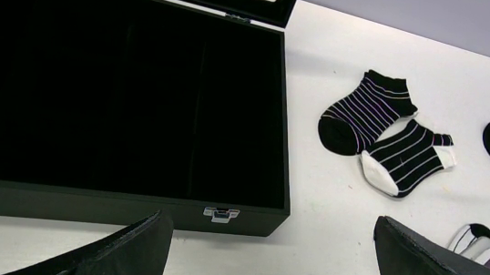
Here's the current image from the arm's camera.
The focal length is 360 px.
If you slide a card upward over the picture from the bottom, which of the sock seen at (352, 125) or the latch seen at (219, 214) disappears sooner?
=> the latch
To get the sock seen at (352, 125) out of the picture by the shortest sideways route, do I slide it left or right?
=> right
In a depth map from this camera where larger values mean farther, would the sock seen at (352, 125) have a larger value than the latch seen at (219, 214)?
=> yes
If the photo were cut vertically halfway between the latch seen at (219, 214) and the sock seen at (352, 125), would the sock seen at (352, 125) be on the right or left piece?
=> right
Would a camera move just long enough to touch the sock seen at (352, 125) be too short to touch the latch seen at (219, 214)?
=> no
